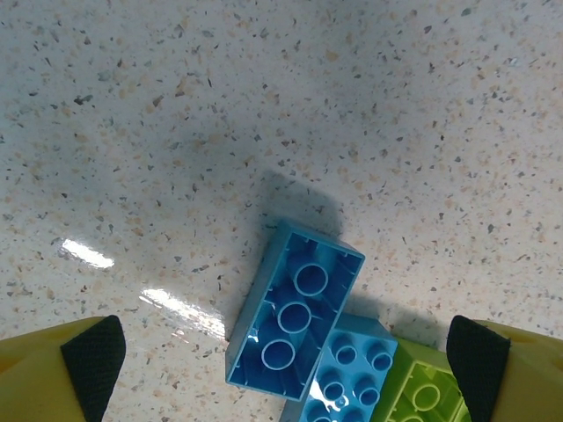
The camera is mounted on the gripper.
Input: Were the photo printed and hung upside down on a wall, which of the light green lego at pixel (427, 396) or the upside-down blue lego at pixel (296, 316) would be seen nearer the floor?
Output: The upside-down blue lego
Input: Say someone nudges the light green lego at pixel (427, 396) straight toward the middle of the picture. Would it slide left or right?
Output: Left
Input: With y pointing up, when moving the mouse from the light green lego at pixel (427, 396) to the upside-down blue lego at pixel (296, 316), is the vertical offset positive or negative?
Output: Positive
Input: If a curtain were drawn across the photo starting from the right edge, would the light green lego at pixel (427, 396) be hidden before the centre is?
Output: Yes
